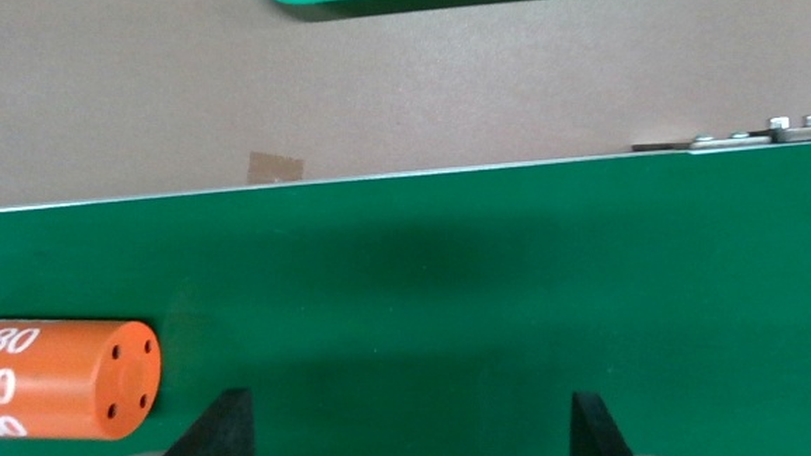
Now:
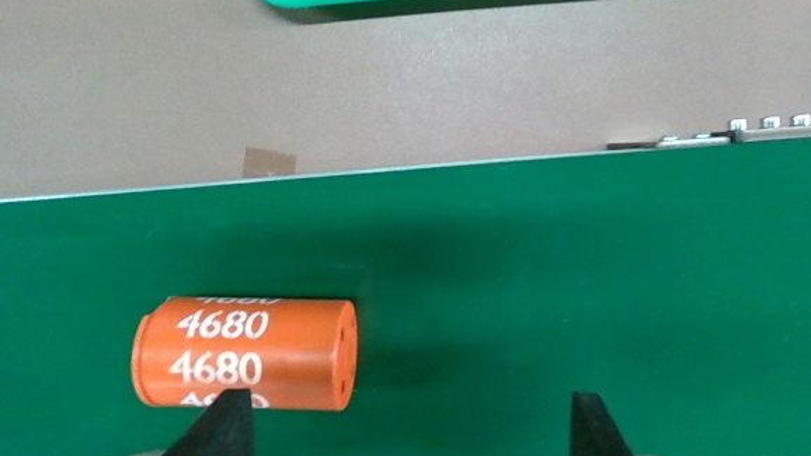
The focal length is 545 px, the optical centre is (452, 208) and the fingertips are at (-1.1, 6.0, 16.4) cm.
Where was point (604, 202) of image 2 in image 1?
[631, 208]
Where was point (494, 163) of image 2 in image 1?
[511, 167]
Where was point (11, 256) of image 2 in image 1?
[2, 268]
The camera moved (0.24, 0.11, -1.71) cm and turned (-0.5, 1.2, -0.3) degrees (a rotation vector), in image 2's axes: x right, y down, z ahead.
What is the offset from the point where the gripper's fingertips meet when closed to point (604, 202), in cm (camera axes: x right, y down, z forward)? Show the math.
Same point in image 1: (631, 208)
Lens distortion: small, but the shift is too small to rely on once the turn is undone
Estimated depth ≈ 23.4 cm
Right of the camera = (x - centre x) · depth / focal length = (604 - 452) · 23.4 / 545 = 6.5 cm
Down from the camera = (y - centre y) · depth / focal length = (202 - 208) · 23.4 / 545 = -0.3 cm
Offset = (right, down, depth) - fingertips = (6.5, -0.3, 23.4) - (-1.1, 6.0, 16.4) = (7.6, -6.3, 7.0) cm
Between the fingers? no
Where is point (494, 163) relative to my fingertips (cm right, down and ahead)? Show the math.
Same point in image 1: (511, 167)
Lens distortion: small
Without the rotation = (511, 167) rotated by (0.5, -1.2, 0.3) degrees = (500, 163)
Disparity in x = 500 - 494 = 6 px, too small to triangulate
Estimated depth ≈ 23.3 cm
Right of the camera = (x - centre x) · depth / focal length = (494 - 452) · 23.3 / 545 = 1.8 cm
Down from the camera = (y - centre y) · depth / focal length = (163 - 208) · 23.3 / 545 = -1.9 cm
Offset = (right, down, depth) - fingertips = (1.8, -1.9, 23.3) - (-1.1, 6.0, 16.4) = (2.9, -7.9, 6.9) cm
Between the fingers? no
